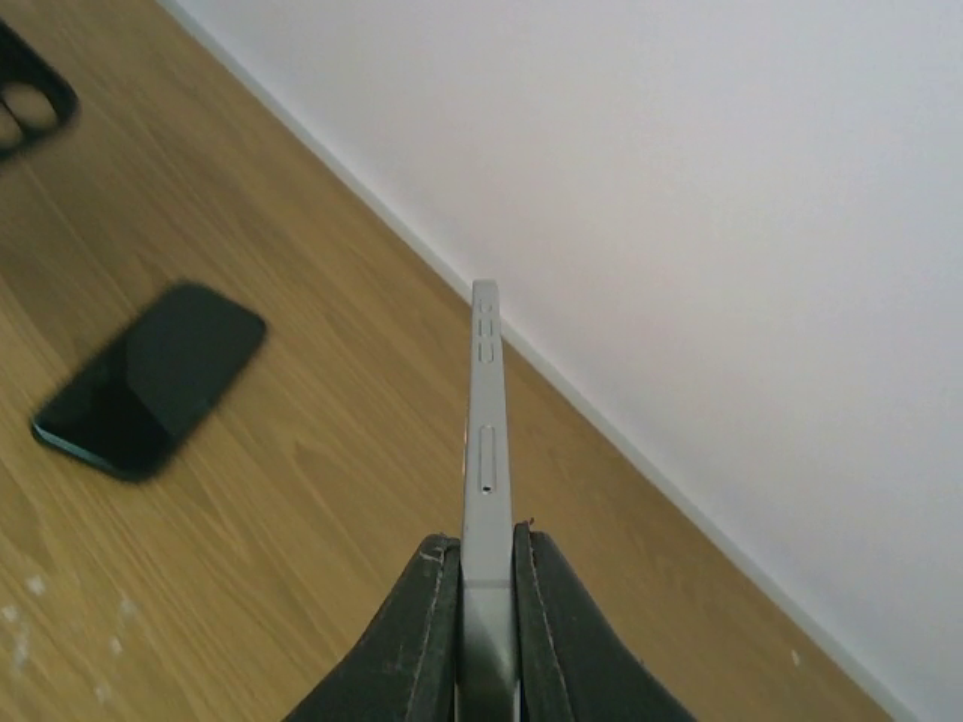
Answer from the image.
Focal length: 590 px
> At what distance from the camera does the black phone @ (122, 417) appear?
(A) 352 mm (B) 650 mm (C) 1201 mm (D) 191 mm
(A) 352 mm
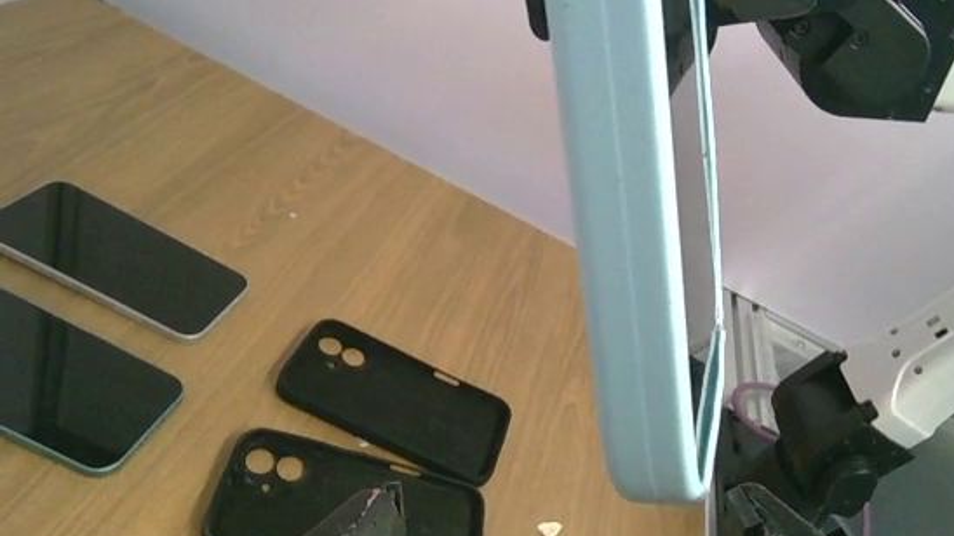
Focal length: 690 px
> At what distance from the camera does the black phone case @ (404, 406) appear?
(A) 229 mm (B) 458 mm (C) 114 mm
(B) 458 mm
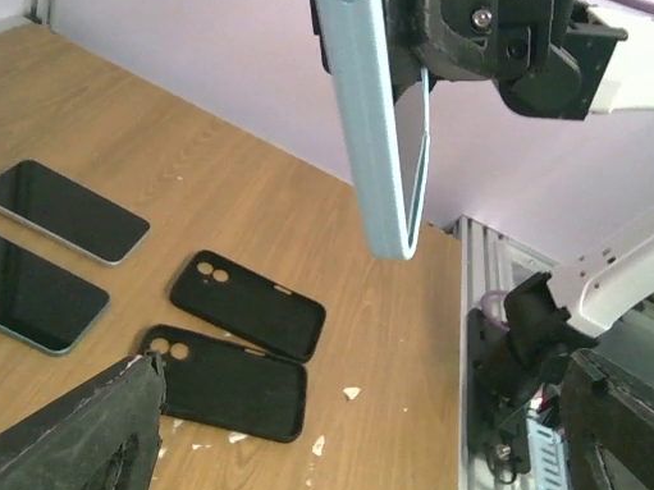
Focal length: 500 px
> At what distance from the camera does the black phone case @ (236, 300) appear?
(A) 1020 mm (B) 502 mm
(B) 502 mm
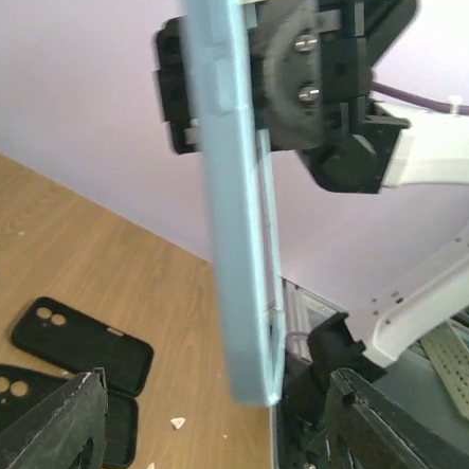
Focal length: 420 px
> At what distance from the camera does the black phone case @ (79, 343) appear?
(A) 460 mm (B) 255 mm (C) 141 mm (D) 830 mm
(A) 460 mm
